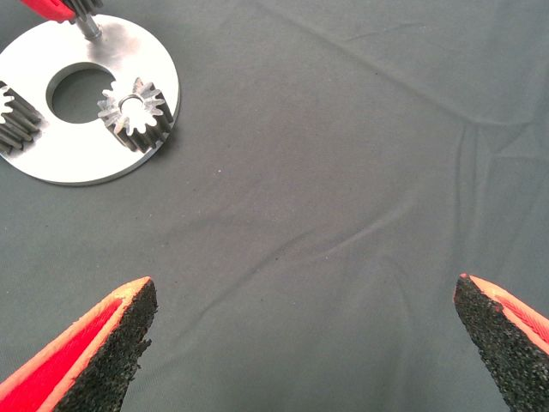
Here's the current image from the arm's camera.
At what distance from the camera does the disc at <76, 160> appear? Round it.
22cm
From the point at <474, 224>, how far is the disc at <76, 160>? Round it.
28cm
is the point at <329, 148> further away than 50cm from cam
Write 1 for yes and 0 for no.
0
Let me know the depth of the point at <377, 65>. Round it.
26cm
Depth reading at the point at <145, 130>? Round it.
20cm
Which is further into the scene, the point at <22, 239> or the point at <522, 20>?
The point at <522, 20>
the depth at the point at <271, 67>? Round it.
25cm
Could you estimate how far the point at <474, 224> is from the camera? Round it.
24cm
